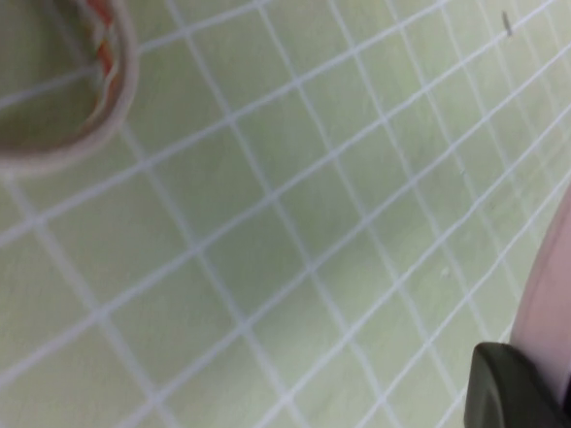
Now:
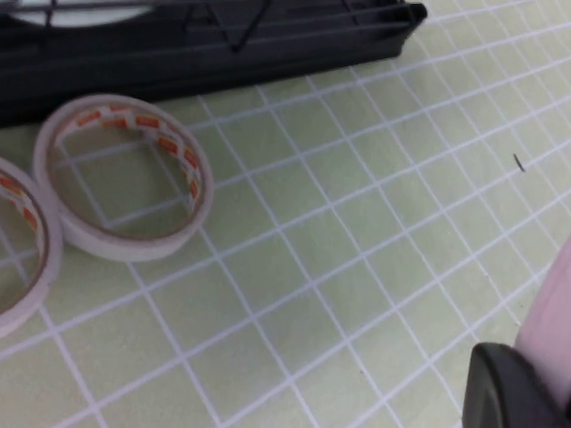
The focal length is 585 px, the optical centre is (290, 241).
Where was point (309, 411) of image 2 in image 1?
[265, 366]
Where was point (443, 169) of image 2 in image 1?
[428, 29]
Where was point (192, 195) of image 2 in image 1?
[104, 68]
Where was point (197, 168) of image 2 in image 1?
[112, 24]
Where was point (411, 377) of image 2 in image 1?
[378, 306]
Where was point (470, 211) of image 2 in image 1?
[453, 88]
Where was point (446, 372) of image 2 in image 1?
[414, 295]
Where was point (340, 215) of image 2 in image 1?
[307, 96]
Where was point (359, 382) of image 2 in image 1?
[323, 320]
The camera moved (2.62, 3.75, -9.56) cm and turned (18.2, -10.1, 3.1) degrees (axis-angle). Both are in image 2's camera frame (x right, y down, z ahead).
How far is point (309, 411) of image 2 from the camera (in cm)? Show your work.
Same point in image 1: (265, 366)
Lens distortion: small
Without the rotation = (265, 366) rotated by (-18.2, 10.1, -3.1) degrees = (386, 584)
Parallax in y = 584 − 411 = 173 px
Pixels from centre = 584 − 241 = 343 px
Depth = (focal length × move down − pixels from centre × move ahead) ÷ parallax = (585 × 3.75 − 343 × (-9.56)) ÷ 173 = (2193.75 − (-3279.08)) ÷ 173 = 5472.83 ÷ 173 = 31.6 cm
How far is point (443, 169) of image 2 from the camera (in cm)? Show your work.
Same point in image 1: (428, 29)
Lens distortion: small
Without the rotation = (428, 29) rotated by (-18.2, 10.1, -3.1) degrees = (524, 208)
Parallax in x = 524 − 443 = 81 px
Pixels from centre = 524 − 290 = 234 px
Depth = (focal length × move right − pixels from centre × move ahead) ÷ parallax = (585 × 2.62 − 234 × (-9.56)) ÷ 81 = (1532.7 − (-2237.04)) ÷ 81 = 3769.74 ÷ 81 = 46.5 cm
